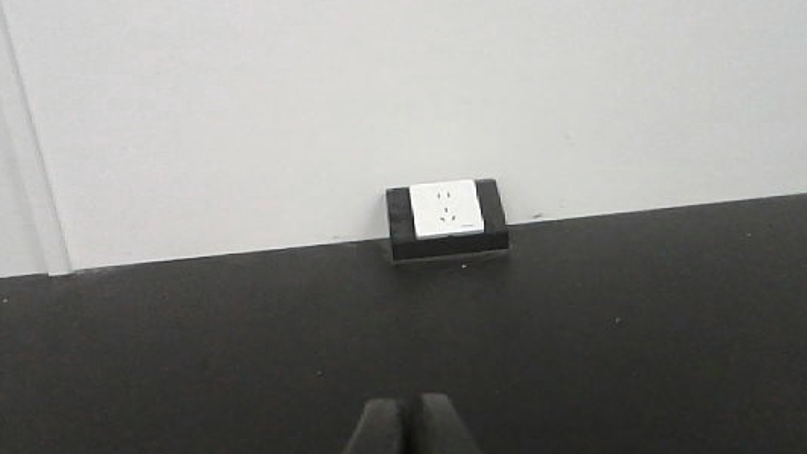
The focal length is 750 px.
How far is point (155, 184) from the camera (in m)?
0.957
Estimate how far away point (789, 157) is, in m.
1.002
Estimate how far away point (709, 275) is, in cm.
79.9
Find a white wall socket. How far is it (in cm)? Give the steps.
Position in the image: (445, 205)
Edge pixels: (413, 212), (479, 205)
Size in the image = √((479 - 413)² + (212 - 205)²) = 66 px
True size ≈ 8.4 cm
Distance from the camera = focal length × true size / size in the image = 750 × 8.4 / 66 = 95.5 cm
